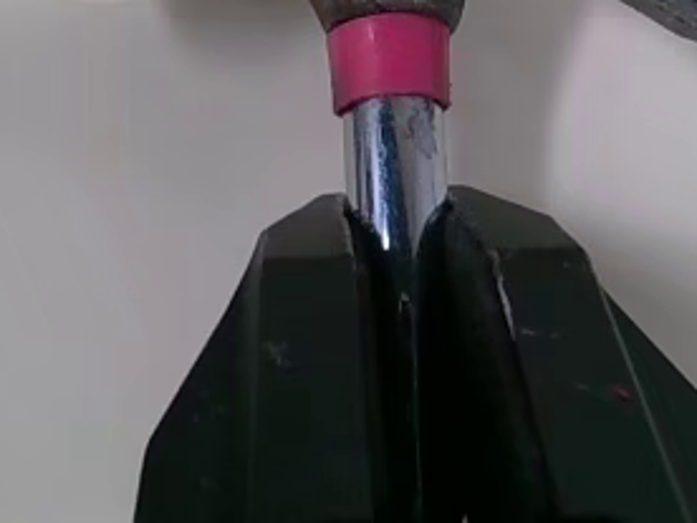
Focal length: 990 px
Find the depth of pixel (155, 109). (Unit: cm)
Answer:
approx. 11.6cm
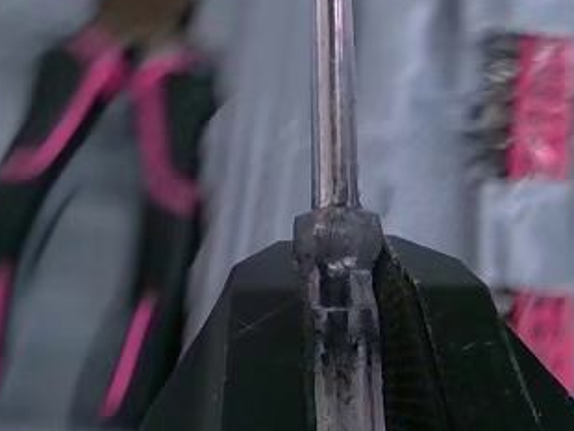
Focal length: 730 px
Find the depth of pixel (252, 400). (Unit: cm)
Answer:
approx. 6.2cm
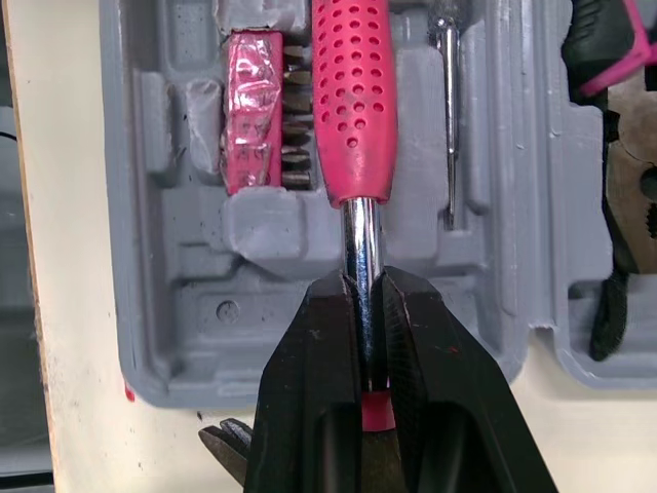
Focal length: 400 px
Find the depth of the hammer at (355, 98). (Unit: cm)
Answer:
approx. 10.3cm
